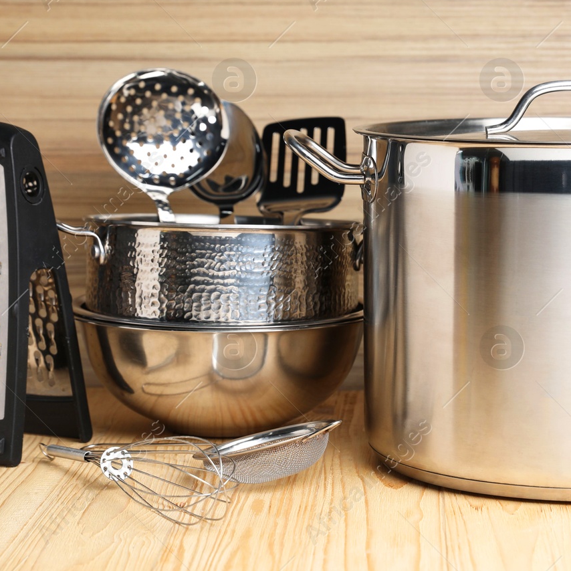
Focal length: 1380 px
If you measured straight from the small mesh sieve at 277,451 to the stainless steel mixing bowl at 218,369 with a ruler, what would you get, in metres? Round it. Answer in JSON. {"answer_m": 0.09}
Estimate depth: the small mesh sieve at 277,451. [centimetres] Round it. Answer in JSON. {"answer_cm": 93}
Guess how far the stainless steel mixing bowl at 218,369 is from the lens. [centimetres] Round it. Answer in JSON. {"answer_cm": 98}
